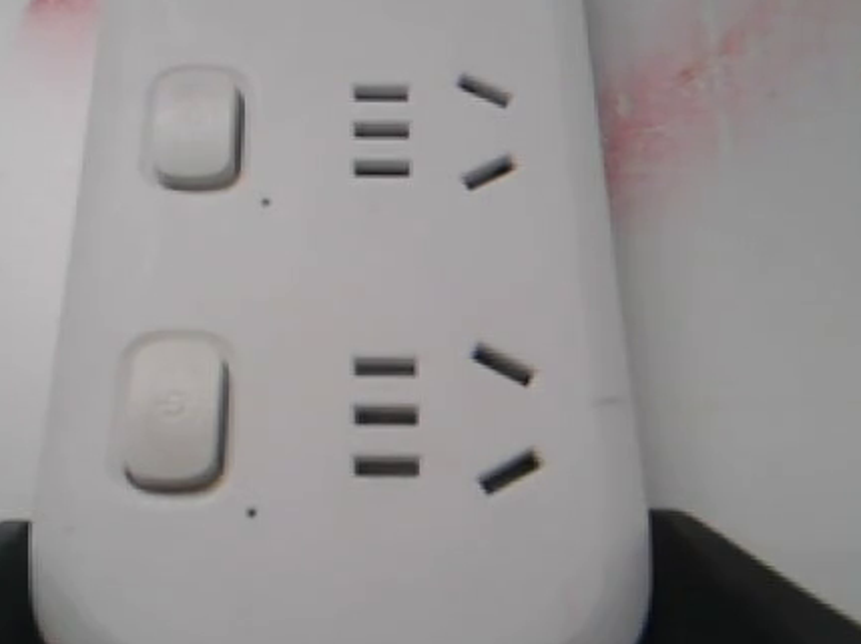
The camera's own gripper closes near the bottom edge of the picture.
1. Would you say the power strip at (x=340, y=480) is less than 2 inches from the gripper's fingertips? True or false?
true
